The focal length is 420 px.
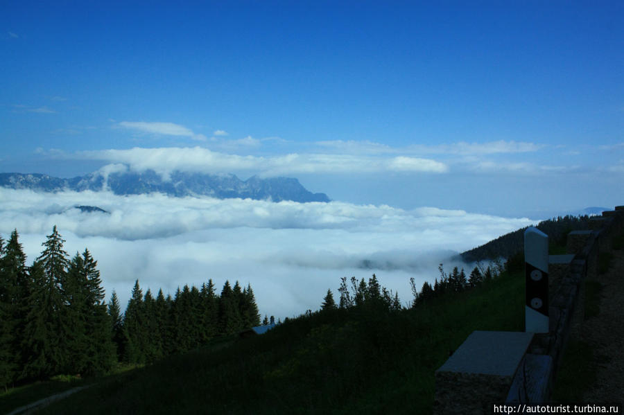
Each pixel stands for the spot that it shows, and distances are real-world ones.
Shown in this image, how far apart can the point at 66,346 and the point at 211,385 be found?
1758 inches

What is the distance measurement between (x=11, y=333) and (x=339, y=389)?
162 ft

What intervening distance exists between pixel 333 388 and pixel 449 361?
4.69 m

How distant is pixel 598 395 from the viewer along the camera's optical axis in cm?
463

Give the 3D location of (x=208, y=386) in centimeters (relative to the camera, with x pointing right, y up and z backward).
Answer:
(-259, -447, -1042)

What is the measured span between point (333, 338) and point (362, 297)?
2.20 metres

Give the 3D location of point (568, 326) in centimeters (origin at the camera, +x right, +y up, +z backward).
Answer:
(345, -160, -560)

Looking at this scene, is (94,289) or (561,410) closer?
(561,410)

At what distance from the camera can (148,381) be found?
13.5 m

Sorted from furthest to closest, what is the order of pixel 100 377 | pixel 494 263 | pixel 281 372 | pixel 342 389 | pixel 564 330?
pixel 100 377, pixel 494 263, pixel 281 372, pixel 342 389, pixel 564 330

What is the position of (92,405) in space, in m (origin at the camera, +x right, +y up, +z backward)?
(-7.07, -6.39, -13.44)

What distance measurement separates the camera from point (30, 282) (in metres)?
45.8

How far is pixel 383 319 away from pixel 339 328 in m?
3.91

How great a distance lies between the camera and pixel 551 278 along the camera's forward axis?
794cm

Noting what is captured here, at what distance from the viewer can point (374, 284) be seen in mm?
12289

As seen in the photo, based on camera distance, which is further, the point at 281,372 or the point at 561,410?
the point at 281,372

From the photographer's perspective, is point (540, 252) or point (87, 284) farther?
point (87, 284)

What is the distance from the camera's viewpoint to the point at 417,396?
5.76 m

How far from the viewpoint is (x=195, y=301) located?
75938 mm

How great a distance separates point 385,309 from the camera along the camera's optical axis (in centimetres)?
863

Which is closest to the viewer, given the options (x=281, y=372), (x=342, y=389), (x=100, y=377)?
(x=342, y=389)

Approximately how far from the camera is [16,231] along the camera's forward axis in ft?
144

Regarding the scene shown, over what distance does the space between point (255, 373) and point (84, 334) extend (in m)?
48.3
